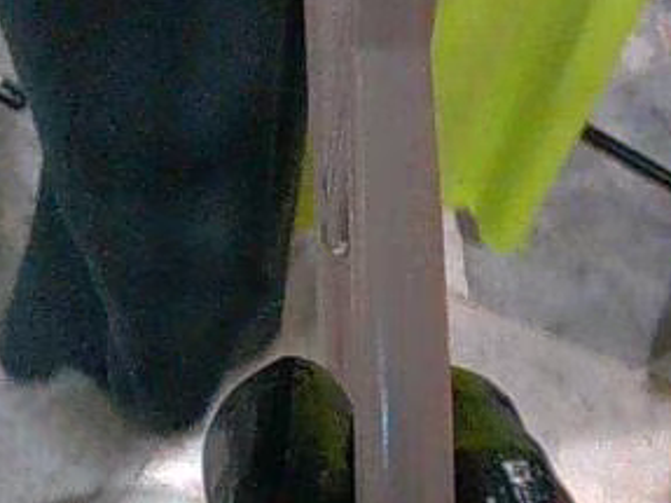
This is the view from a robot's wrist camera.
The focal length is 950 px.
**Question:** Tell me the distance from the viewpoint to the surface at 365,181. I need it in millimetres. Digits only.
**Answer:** 74

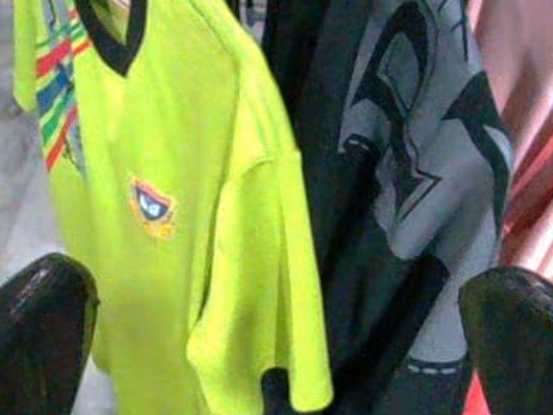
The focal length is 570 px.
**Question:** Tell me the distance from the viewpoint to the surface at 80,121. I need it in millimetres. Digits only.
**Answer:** 462

